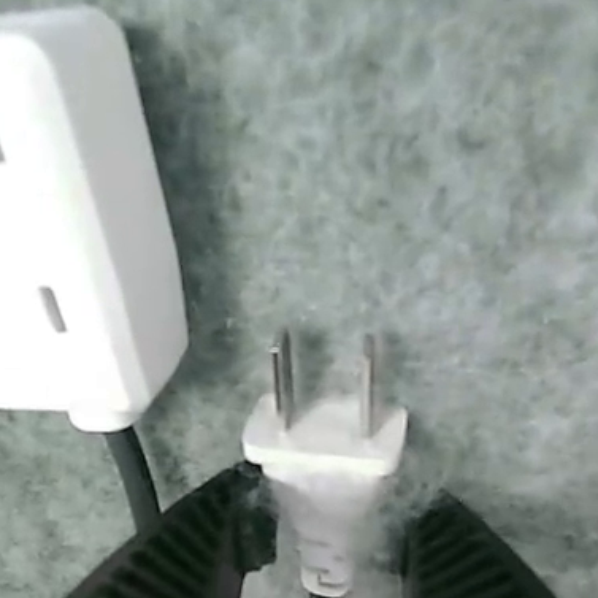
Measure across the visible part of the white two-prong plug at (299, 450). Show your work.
Physical size ≈ 2.3 cm
Edges: (245, 432), (386, 480)
Size in pixels = sqrt((386 - 245)^2 + (480 - 432)^2) = 149 px
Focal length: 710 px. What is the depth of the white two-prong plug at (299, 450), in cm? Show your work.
Depth = focal length * physical size / size in pixels = 710 * 2.3 / 149 = 11.0 cm
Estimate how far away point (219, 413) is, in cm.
11.7
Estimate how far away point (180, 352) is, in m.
0.11
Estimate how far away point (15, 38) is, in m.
0.07
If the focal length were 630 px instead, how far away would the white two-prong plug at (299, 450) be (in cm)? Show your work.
Depth = focal length * physical size / size in pixels = 630 * 2.3 / 149 = 9.7 cm
